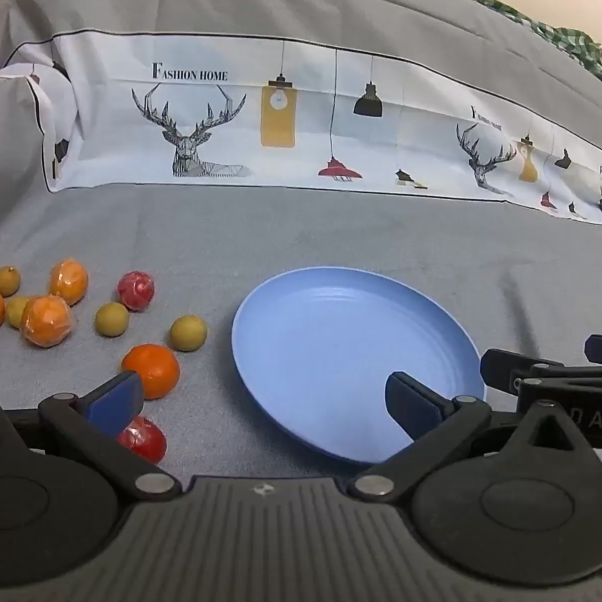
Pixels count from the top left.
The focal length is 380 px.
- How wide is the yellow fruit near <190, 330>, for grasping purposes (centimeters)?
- Maybe 2.9 cm.
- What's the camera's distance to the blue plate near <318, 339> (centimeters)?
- Around 30.0 cm.
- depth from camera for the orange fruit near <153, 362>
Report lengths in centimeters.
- 23.1 cm or so.
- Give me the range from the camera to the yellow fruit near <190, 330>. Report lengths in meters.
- 0.271 m, roughly.
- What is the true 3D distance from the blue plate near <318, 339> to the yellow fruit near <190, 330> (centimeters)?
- Approximately 10.3 cm.
